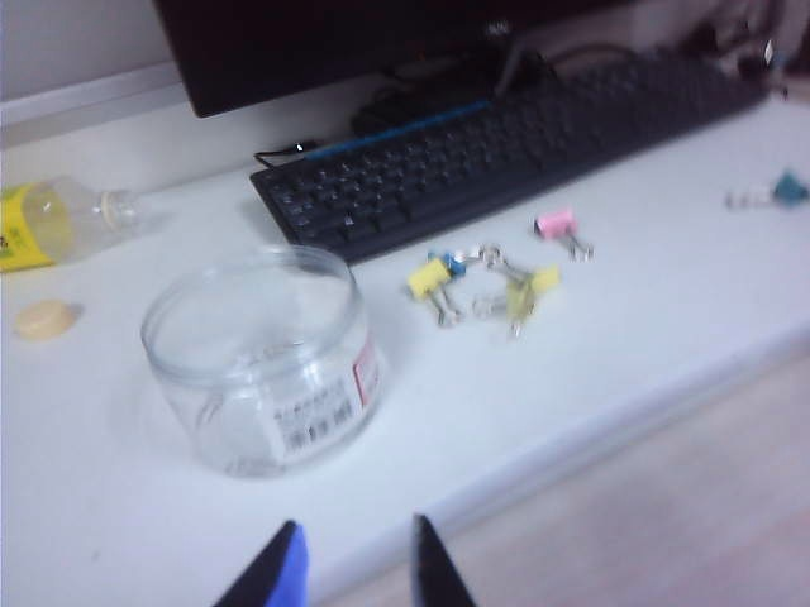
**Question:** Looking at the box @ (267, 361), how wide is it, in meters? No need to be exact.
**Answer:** about 0.10 meters

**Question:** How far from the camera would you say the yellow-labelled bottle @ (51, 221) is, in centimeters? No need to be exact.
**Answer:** about 44 centimeters

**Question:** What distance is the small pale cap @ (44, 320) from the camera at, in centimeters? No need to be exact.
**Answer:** about 38 centimeters

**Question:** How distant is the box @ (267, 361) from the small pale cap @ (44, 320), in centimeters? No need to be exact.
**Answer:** about 23 centimeters

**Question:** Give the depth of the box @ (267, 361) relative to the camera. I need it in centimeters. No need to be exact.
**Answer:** about 23 centimeters

